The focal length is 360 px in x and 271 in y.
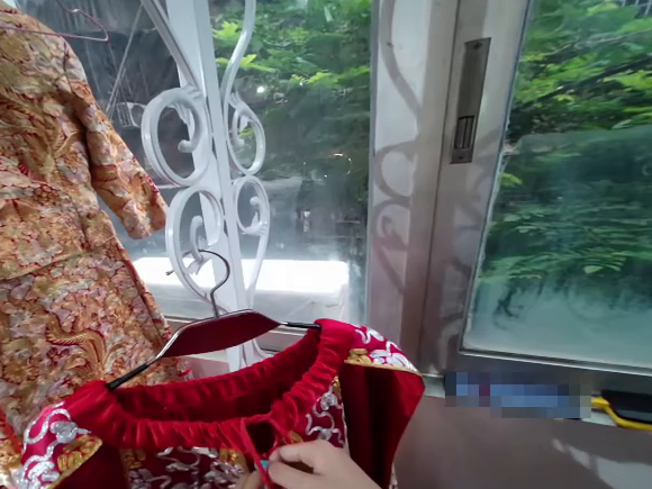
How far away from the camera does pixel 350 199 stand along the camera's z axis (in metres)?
0.657

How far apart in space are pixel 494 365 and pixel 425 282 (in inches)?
10.81

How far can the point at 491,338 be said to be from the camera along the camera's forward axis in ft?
2.401

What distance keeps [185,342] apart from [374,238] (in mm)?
433

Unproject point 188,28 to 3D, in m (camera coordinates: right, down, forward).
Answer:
(-0.107, -0.224, 0.282)

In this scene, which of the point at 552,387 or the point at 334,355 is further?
the point at 552,387

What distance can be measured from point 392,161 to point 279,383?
439 millimetres

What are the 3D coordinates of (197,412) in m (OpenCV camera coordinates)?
(-0.129, 0.235, 0.340)

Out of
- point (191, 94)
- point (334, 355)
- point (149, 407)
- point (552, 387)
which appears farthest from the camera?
point (552, 387)

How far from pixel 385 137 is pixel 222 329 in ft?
1.443

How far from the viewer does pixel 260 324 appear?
0.338 metres

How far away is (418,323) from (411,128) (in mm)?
429

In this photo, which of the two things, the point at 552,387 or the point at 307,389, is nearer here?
the point at 307,389

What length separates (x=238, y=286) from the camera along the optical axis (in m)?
0.390

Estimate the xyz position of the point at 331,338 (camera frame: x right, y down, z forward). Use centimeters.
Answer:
(0.4, 13.4, 39.5)

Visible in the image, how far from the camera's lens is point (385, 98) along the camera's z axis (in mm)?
571

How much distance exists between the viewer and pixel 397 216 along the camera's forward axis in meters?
0.640

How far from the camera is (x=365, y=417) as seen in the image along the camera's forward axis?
0.456 metres

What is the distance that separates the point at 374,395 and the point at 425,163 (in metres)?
0.422

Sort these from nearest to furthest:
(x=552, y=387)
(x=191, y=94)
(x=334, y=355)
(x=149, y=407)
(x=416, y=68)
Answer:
1. (x=191, y=94)
2. (x=149, y=407)
3. (x=334, y=355)
4. (x=416, y=68)
5. (x=552, y=387)

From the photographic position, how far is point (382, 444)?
493 mm

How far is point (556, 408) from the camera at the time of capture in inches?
34.43

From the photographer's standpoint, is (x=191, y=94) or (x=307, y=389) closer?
(x=191, y=94)
